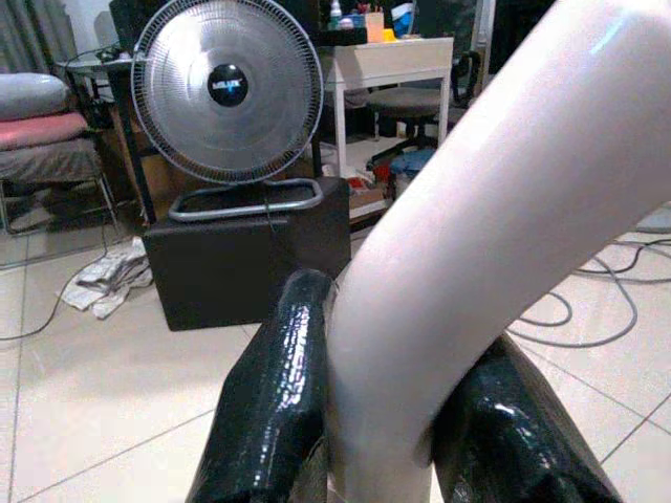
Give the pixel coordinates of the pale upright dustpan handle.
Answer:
[473, 252]

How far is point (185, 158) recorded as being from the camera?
966mm

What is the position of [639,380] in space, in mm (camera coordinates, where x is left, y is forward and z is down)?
(-621, 870, 277)

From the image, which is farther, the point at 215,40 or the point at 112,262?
the point at 112,262

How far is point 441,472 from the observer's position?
0.216 feet

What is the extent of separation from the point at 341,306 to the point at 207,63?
38.85 inches

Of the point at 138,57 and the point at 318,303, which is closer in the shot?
the point at 318,303

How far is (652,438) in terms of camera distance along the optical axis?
0.77 metres

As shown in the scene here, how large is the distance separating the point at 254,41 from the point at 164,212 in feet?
1.73

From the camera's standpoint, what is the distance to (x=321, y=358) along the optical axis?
60mm

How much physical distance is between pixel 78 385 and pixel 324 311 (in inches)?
42.32

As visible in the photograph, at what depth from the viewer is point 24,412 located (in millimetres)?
875

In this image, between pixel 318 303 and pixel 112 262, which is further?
pixel 112 262

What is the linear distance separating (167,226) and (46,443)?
0.49 m

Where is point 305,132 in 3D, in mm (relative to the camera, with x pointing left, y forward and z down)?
(73, 991, -266)

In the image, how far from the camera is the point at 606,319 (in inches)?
40.26

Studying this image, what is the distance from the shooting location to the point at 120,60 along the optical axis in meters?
0.98

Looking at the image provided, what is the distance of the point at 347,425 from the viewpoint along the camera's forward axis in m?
0.07
